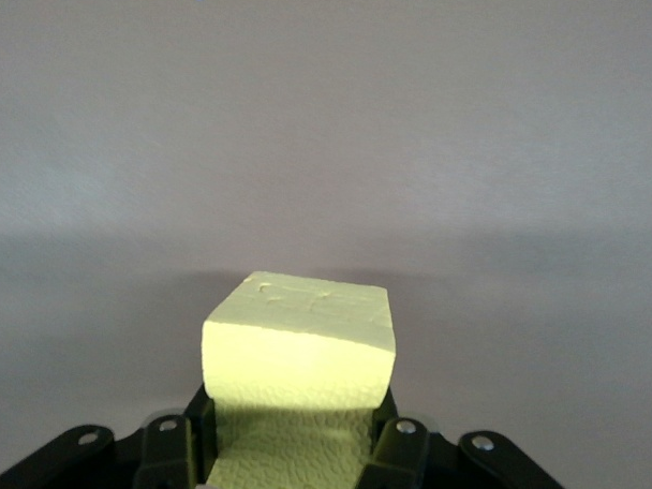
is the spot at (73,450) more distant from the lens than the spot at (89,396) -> no
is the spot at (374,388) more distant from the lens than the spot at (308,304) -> no
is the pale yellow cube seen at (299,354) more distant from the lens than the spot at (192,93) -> no
